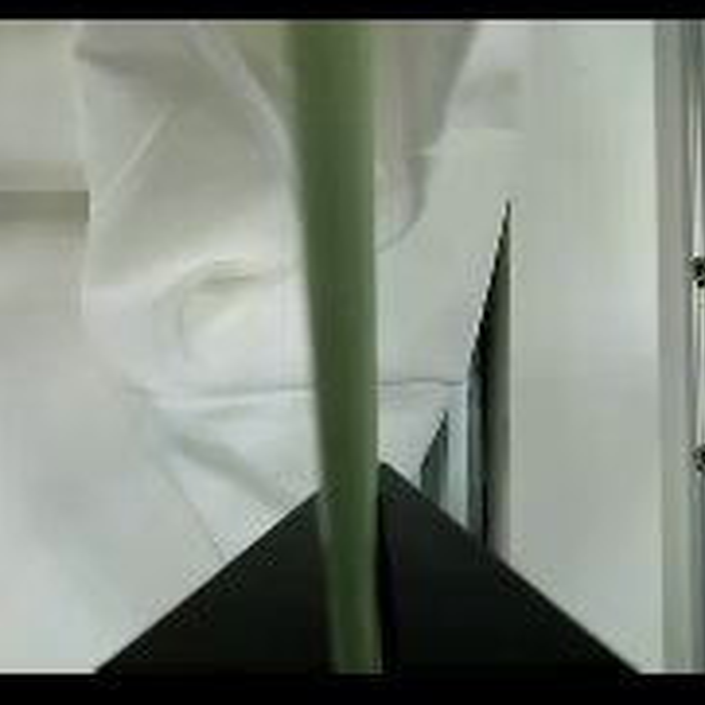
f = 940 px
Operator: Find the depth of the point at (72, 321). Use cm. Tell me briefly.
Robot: The point at (72, 321) sits about 28.2 cm away.
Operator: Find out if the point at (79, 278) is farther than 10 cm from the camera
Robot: Yes
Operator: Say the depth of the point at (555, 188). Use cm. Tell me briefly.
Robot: Depth: 33.4 cm.
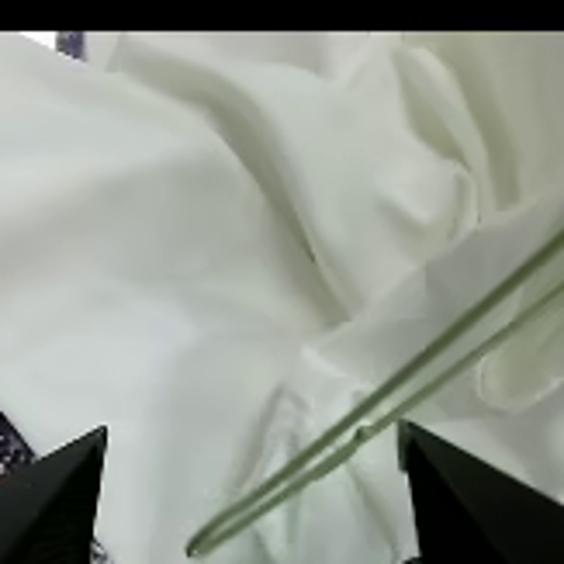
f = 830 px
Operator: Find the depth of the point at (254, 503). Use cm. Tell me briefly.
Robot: The point at (254, 503) sits about 40.2 cm away.
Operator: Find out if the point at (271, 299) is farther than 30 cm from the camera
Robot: Yes
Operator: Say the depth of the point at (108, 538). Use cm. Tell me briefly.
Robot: Depth: 37.3 cm.
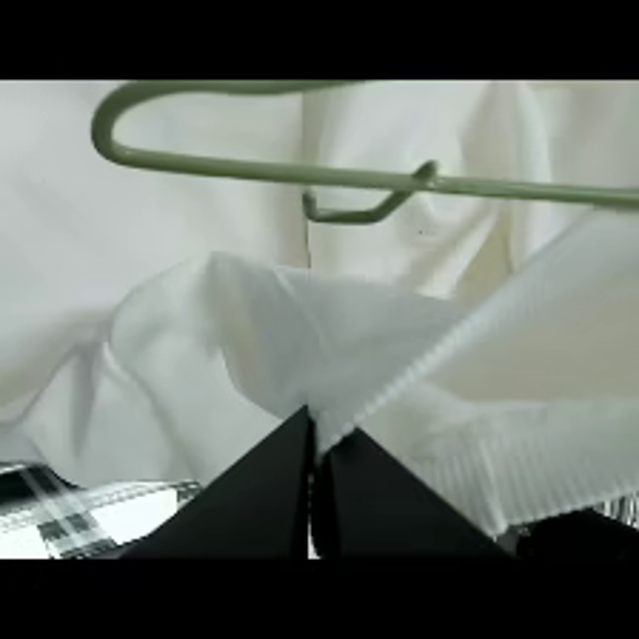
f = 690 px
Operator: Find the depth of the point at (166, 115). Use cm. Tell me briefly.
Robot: The point at (166, 115) sits about 30.1 cm away.
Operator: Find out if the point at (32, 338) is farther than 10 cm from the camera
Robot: Yes
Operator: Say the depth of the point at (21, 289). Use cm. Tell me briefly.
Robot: Depth: 28.1 cm.
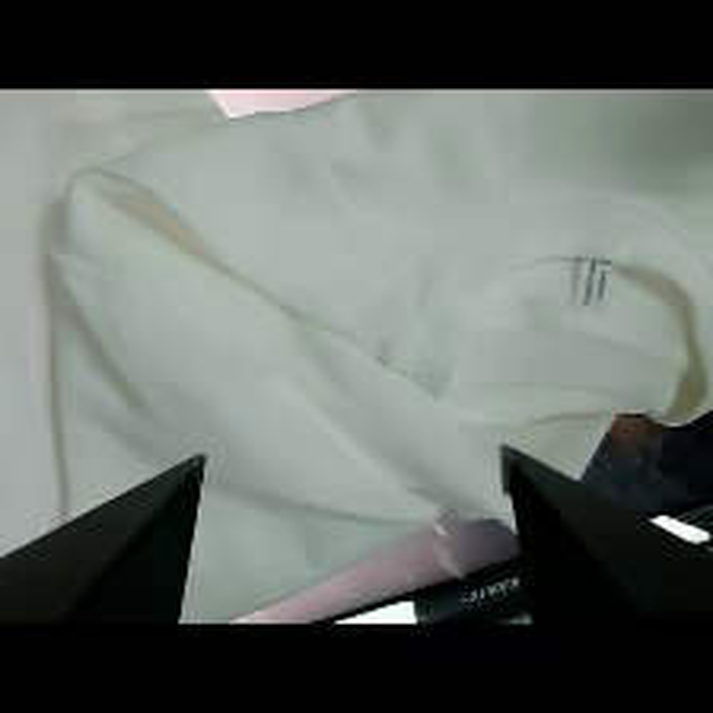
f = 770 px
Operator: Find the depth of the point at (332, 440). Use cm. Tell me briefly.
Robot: The point at (332, 440) sits about 30.7 cm away.
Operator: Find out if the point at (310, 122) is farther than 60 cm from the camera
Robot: No
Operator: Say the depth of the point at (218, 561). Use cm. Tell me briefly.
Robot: Depth: 29.7 cm.
